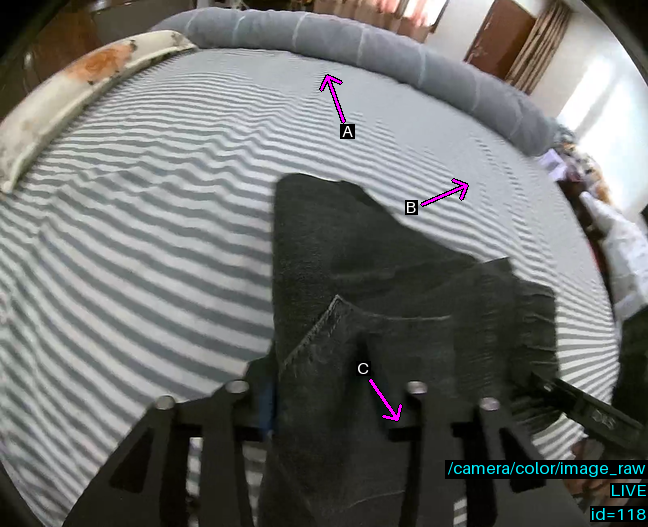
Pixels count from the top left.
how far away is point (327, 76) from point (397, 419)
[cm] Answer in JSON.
{"estimate_cm": 52.9}
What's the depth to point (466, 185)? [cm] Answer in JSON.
{"estimate_cm": 27.7}
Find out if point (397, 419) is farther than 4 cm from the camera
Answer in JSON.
{"estimate": true}
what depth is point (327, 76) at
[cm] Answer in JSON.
{"estimate_cm": 37.3}
